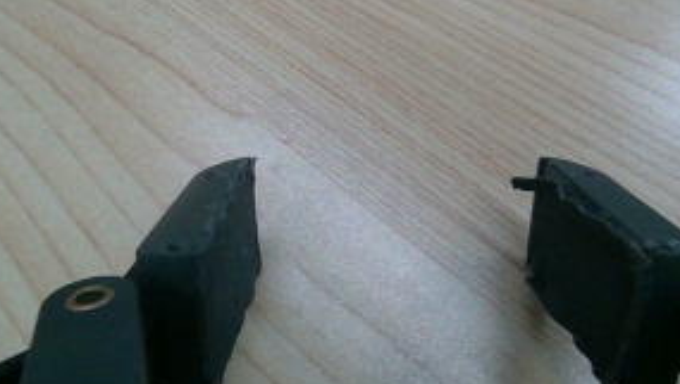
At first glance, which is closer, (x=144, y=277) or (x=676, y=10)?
(x=144, y=277)

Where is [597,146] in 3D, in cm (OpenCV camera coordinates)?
(6.1, -1.1, 12.0)

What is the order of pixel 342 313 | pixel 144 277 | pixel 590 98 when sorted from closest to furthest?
pixel 144 277 < pixel 342 313 < pixel 590 98

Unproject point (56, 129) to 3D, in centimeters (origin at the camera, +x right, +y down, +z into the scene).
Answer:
(-6.9, -1.5, 12.6)

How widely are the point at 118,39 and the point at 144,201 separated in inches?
2.06

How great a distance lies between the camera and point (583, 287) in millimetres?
77

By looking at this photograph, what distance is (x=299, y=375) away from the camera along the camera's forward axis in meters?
0.099

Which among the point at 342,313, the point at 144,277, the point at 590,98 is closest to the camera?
the point at 144,277

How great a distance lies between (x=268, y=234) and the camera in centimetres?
11.2

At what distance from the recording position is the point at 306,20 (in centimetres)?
14.2

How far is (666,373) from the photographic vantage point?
0.068m

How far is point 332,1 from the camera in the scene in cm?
14.5

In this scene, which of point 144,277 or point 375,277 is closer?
point 144,277

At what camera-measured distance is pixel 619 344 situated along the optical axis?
69 millimetres

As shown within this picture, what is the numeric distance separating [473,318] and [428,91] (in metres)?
0.057

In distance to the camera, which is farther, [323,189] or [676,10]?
[676,10]

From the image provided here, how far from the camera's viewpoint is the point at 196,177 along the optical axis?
0.279ft

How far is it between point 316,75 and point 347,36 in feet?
0.051

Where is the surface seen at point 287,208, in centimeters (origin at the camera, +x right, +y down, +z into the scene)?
(-1.1, 0.4, 11.5)

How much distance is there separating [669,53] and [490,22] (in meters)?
0.048

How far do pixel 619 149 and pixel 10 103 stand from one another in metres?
0.149

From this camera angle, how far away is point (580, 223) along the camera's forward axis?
0.250ft

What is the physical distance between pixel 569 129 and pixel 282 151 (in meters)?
0.069
